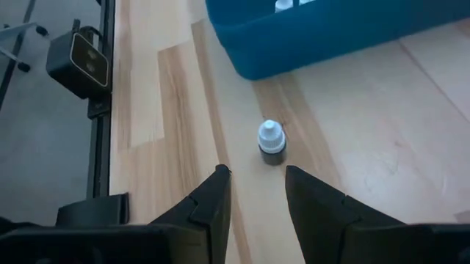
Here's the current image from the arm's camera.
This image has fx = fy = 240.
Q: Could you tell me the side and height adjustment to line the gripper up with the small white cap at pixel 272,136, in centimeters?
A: 1.1 to the right, 0.4 up
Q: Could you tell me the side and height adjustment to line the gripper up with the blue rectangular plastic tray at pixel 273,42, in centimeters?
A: 1.7 to the right, 5.7 up
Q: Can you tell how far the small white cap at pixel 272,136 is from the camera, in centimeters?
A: 14.3
